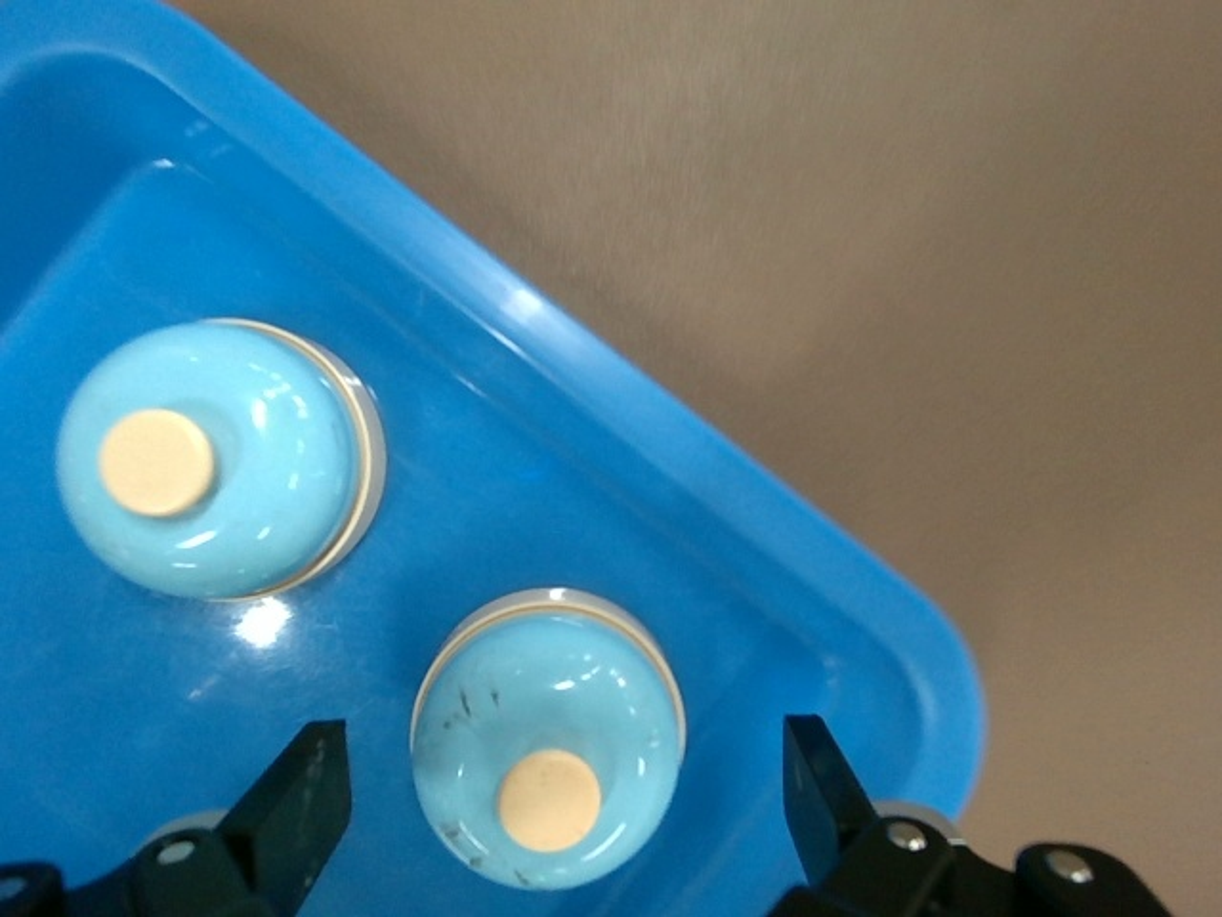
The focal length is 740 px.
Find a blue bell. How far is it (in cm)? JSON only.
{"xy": [548, 761], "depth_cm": 14.5}
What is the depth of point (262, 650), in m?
0.182
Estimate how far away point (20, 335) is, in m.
0.173
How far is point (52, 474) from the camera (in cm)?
17.6
